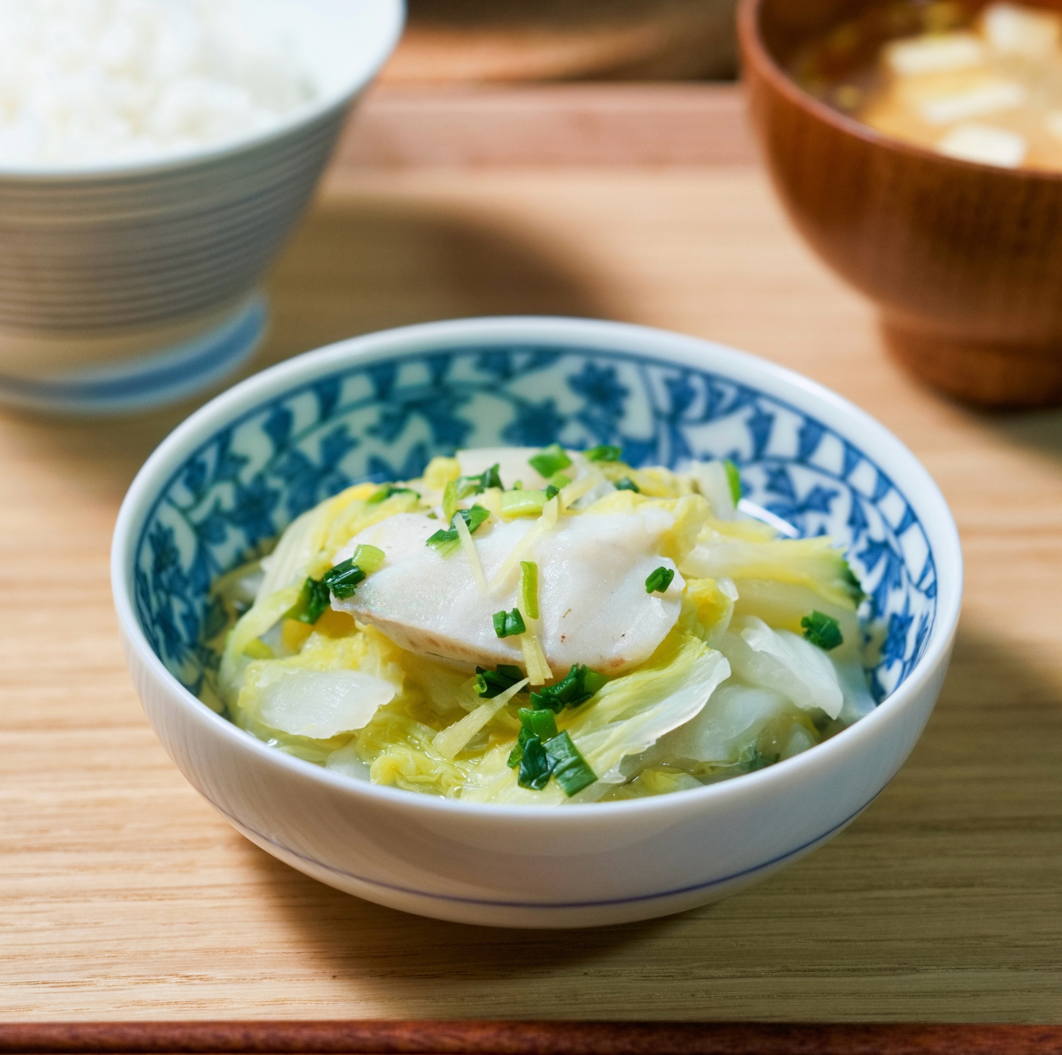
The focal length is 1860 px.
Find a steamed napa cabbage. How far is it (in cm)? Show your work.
Pixel: (437, 632)
Endpoints: (225, 637), (857, 632)
Apparent size = √((857 − 225)² + (637 − 632)²) = 632 px
Physical size ≈ 10.1 cm
Depth = focal length × physical size ÷ apparent size = 1860 × 10.1 ÷ 632 = 29.7 cm
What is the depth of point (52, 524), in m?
0.382
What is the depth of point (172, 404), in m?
0.416
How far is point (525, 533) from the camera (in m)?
0.298
